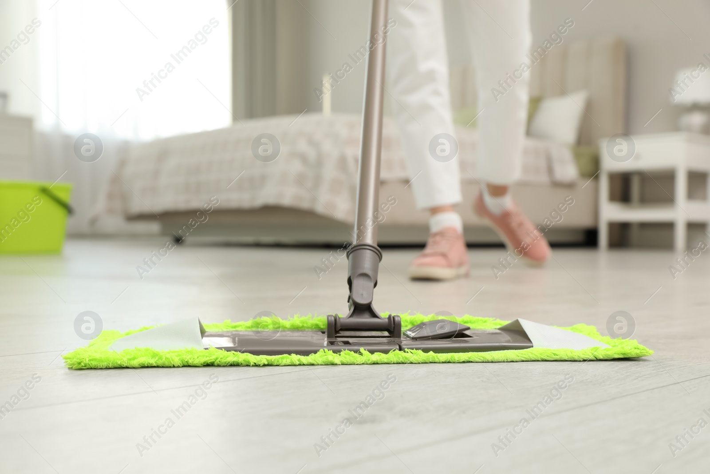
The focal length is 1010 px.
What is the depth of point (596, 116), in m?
4.747
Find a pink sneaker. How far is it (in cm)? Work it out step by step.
Position in the image: (516, 233)
Endpoints: (475, 198), (546, 259)
Span in the image = √((546 − 475)² + (259 − 198)²) = 94 px
True span ≈ 25.2 cm
Depth = focal length × true span / span in the image = 1010 × 25.2 / 94 = 270.8 cm
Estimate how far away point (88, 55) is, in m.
5.200
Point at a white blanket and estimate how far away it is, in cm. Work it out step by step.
Position in the image: (292, 174)
Endpoints: (111, 181), (569, 153)
Span in the image = √((569 − 111)² + (181 − 153)²) = 459 px
True span ≈ 177.1 cm
Depth = focal length × true span / span in the image = 1010 × 177.1 / 459 = 389.7 cm
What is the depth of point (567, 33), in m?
4.967
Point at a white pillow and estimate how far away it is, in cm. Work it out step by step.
Position in the image: (559, 118)
Endpoints: (533, 136), (589, 96)
Span in the image = √((589 − 533)² + (136 − 96)²) = 69 px
True span ≈ 32.1 cm
Depth = focal length × true span / span in the image = 1010 × 32.1 / 69 = 469.9 cm
